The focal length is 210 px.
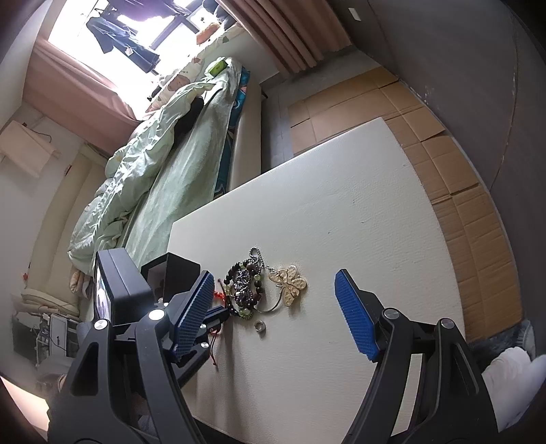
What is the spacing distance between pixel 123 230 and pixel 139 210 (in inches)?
7.59

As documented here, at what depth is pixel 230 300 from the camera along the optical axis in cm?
24.5

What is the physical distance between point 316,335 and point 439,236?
0.454ft

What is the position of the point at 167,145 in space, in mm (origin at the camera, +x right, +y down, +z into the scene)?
(-404, -280, 692)

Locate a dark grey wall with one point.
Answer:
[478, 51]

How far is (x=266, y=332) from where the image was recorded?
0.198 meters

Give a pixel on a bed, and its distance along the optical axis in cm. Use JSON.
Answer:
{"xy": [177, 164], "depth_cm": 60.7}

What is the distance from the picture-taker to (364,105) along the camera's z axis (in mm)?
847

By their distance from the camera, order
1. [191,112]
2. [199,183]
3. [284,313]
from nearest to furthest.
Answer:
[284,313] < [199,183] < [191,112]

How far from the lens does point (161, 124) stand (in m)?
0.731

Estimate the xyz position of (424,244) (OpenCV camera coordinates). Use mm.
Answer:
(125, 21, 140)

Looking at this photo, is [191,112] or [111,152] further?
[111,152]

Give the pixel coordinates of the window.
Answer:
(136, 20)

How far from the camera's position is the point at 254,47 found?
1.177 meters

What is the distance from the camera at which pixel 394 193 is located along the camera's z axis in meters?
0.176

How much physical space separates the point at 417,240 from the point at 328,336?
11.3cm

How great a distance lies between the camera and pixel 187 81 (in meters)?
1.377

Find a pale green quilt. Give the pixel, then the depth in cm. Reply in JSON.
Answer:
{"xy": [136, 178], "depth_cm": 68.5}

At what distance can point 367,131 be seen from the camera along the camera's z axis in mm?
223

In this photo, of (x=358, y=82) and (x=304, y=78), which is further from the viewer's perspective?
(x=304, y=78)

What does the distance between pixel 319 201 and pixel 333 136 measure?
2.552 ft
